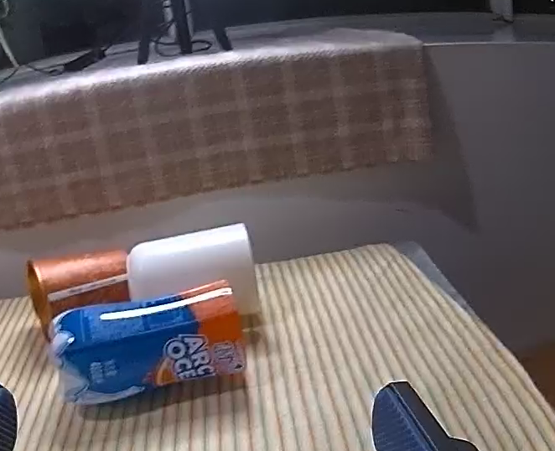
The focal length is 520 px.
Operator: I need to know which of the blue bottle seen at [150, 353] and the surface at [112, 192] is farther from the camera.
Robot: the surface at [112, 192]
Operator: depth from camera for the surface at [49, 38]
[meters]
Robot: 1.152 m
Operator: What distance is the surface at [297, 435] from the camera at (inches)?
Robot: 11.7 in
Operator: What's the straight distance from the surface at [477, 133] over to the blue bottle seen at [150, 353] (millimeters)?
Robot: 440 mm
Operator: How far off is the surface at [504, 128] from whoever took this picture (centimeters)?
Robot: 56.4 cm
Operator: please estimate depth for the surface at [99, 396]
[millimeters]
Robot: 306 mm
